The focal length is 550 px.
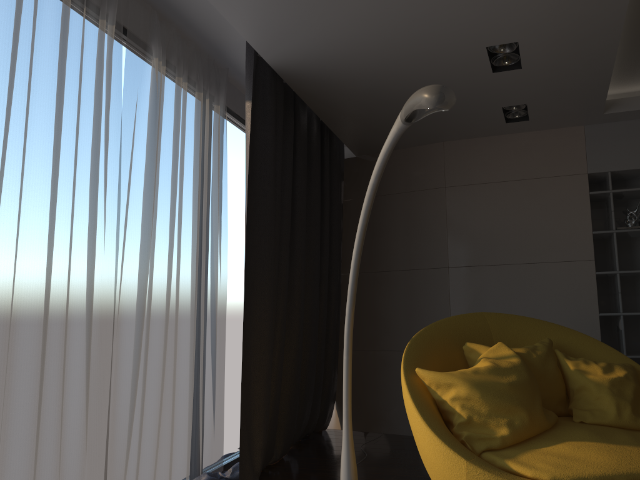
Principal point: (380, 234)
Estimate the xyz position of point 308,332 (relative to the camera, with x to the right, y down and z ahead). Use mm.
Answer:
(-555, 757, 4233)

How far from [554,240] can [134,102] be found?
125 inches

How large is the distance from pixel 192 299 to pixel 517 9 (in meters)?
2.39

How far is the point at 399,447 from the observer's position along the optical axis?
13.8 feet

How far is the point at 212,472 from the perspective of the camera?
338cm

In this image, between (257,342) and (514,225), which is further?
(514,225)

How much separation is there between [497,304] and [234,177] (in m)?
2.30

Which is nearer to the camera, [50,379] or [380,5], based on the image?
[50,379]

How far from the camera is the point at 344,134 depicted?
4.58m

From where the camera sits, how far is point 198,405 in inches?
129

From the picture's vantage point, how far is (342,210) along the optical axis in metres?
5.19

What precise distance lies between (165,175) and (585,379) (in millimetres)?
2491

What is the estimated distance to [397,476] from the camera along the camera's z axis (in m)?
3.44

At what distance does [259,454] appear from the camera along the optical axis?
124 inches

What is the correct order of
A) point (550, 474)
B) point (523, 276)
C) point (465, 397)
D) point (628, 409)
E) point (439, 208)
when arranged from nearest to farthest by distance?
1. point (550, 474)
2. point (465, 397)
3. point (628, 409)
4. point (523, 276)
5. point (439, 208)

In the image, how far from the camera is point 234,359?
3.89 m

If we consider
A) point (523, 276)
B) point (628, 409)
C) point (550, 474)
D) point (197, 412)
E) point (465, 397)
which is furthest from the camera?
point (523, 276)

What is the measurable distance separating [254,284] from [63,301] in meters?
1.17

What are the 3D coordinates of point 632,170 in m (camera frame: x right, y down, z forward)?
(1.99, -0.51, 4.34)

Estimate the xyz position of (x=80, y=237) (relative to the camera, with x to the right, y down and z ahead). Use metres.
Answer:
(-1.32, 0.01, 2.42)

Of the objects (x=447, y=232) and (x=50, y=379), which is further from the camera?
(x=447, y=232)

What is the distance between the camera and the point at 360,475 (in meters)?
3.48

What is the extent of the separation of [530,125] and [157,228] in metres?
2.95
